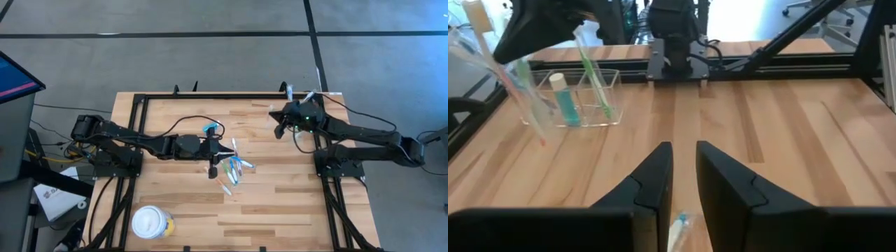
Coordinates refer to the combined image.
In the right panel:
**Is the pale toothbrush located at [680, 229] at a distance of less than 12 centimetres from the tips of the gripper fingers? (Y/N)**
N

